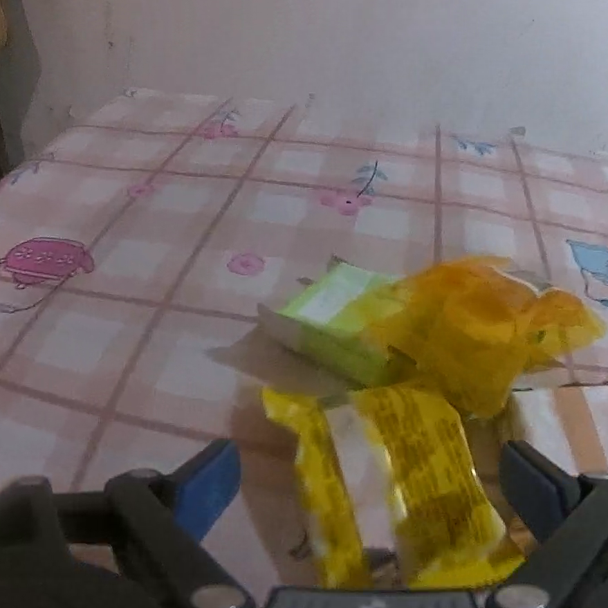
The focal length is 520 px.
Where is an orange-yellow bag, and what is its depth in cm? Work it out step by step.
Pixel: (485, 339)
Edges: (437, 264), (519, 376)
Apparent size = √((519 - 437)² + (376 - 264)²) = 139 px
True size ≈ 5.2 cm
Depth = focal length × true size / apparent size = 520 × 5.2 / 139 = 19.5 cm
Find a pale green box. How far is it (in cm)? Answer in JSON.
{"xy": [337, 319], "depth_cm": 19.4}
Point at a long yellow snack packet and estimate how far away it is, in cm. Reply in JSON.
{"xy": [409, 486], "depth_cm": 15.9}
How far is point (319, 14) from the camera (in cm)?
75.2
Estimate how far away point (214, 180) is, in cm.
31.7
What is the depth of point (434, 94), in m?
0.85
